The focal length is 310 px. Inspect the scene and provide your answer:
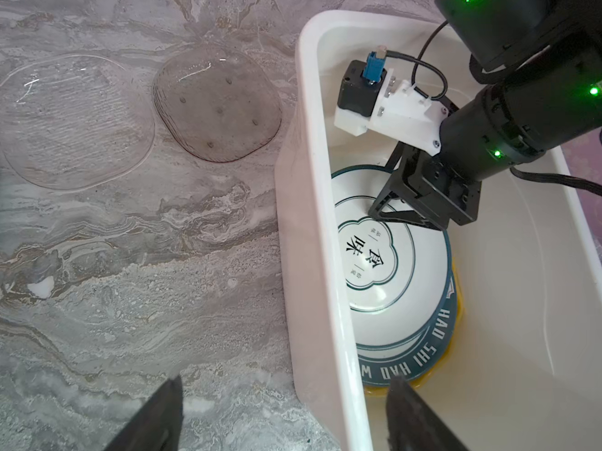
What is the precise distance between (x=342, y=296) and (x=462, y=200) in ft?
0.481

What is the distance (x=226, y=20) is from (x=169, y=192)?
0.826ft

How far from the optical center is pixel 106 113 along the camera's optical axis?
33.4 centimetres

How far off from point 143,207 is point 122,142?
7.7 cm

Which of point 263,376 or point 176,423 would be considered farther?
point 263,376

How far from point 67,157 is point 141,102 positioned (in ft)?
0.325

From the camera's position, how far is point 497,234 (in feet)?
1.050

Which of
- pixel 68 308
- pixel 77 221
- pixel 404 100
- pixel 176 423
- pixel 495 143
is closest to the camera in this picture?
pixel 176 423

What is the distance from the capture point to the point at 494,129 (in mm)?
220

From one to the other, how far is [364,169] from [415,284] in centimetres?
13.4

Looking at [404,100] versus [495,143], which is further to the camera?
[404,100]

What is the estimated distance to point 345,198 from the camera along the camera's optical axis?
344mm

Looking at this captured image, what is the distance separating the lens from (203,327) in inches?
12.33

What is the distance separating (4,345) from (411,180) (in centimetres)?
37.5

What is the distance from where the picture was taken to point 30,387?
257mm

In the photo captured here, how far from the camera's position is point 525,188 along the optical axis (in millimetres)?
293

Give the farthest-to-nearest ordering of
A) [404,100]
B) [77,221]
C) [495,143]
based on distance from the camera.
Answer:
[77,221] > [404,100] > [495,143]

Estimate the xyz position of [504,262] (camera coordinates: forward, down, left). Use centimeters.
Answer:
(31.4, 3.3, -20.0)

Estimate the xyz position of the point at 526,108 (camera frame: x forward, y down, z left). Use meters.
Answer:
(0.203, -0.070, -0.144)

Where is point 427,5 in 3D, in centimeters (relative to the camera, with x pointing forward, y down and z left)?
(56.3, -37.7, -23.0)

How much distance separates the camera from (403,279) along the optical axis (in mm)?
335

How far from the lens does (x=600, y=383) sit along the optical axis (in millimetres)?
246

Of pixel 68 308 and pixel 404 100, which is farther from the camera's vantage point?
pixel 68 308
